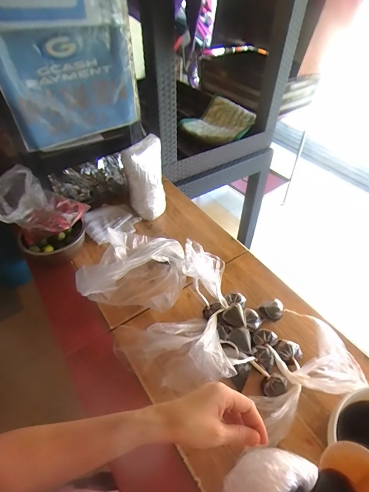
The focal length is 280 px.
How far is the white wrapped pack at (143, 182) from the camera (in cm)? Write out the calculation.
Edges: (146, 136), (153, 220)
True size: about 23.6 cm
Size in the image = sqrt((153 - 146)^2 + (220 - 136)^2) = 84 px
Distance from the camera = focal length * true size / size in the image = 280 * 23.6 / 84 = 78.7 cm
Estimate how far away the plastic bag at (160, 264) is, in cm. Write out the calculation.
Edges: (75, 278), (224, 299)
True size: about 34.4 cm
Size in the image = sqrt((224 - 75)^2 + (299 - 278)^2) = 150 px
Distance from the camera = focal length * true size / size in the image = 280 * 34.4 / 150 = 64.2 cm
